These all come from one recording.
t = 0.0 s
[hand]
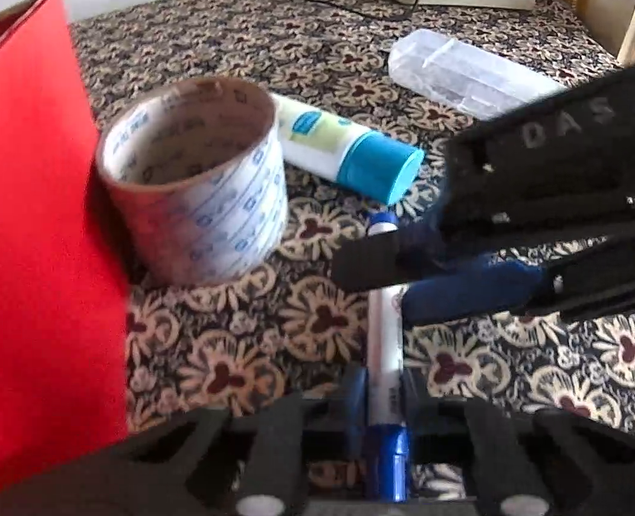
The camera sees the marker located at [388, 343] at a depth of 14.2 cm.
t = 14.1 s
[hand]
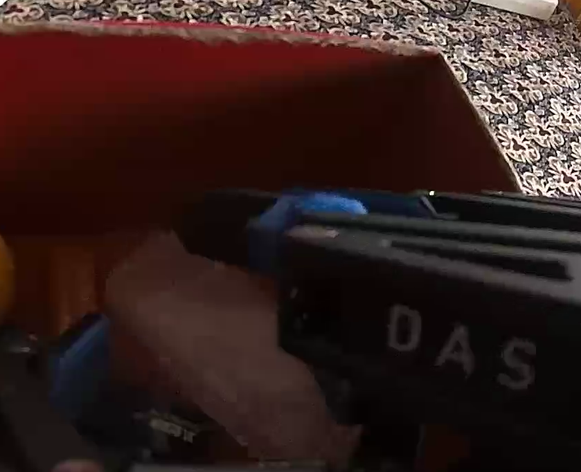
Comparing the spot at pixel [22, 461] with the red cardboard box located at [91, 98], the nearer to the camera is the spot at pixel [22, 461].
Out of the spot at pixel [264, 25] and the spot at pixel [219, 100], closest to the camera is the spot at pixel [219, 100].
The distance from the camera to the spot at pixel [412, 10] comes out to 45.3 cm.
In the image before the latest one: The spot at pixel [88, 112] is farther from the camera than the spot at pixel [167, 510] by 10.6 cm.
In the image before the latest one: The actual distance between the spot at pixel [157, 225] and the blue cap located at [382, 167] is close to 10.7 cm.
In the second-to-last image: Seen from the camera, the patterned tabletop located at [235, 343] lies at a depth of 17.9 cm.
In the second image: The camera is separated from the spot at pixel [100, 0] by 34.3 cm.
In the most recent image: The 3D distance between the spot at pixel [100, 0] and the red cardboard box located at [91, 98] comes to 22.6 cm.
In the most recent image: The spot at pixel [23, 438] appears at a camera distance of 6.5 cm.
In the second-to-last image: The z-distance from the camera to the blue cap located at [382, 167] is 20.9 cm.
